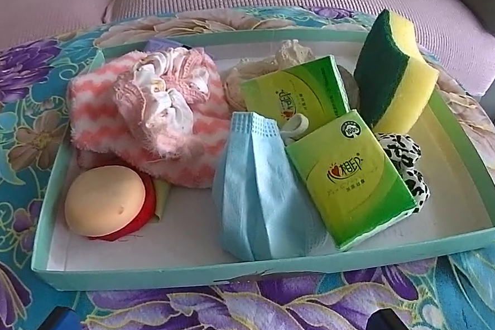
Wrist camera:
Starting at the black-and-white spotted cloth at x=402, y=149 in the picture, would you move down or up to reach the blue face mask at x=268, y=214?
Down.
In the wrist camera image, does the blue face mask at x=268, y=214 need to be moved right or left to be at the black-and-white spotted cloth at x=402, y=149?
Right.
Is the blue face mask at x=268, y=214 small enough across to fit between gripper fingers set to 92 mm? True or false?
True.
